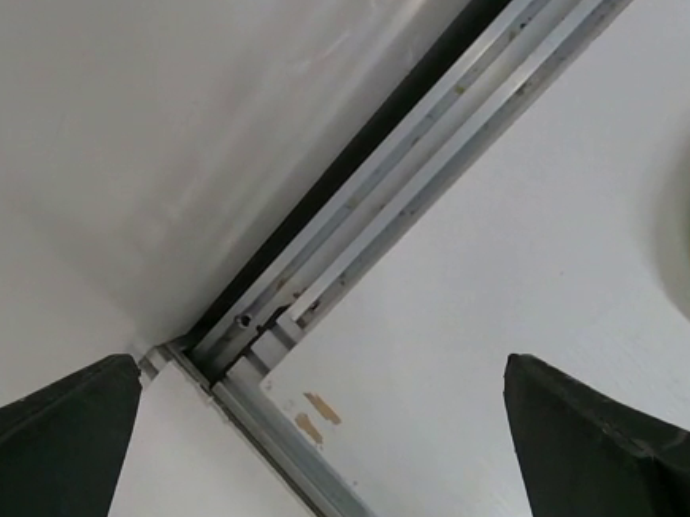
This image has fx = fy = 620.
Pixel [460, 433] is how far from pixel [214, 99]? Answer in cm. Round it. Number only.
26

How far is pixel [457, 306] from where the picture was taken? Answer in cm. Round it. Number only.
40

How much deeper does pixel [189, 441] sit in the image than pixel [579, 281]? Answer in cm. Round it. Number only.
7

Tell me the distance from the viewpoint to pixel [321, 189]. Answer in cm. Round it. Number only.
48

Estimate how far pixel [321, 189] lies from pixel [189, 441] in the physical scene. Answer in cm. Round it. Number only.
21

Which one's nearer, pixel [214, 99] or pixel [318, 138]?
pixel [214, 99]

